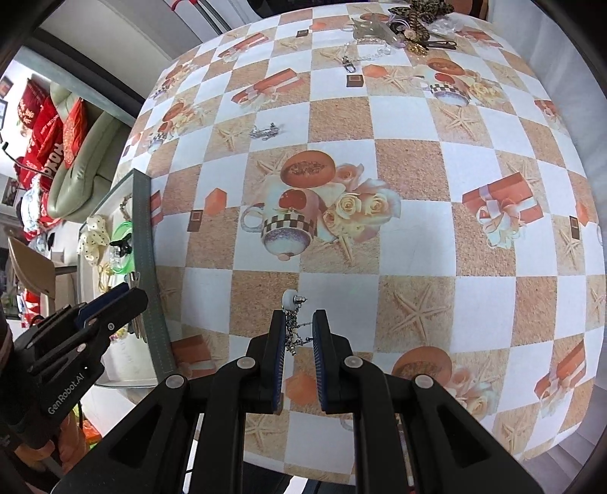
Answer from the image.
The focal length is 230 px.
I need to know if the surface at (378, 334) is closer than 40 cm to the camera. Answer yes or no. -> Yes.
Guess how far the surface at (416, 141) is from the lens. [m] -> 0.182 m.
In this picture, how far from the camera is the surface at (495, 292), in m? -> 0.144 m.
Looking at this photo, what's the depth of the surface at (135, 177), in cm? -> 25.7 cm.
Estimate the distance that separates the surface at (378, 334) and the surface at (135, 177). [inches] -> 13.8 in.
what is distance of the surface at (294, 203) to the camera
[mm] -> 210 mm.
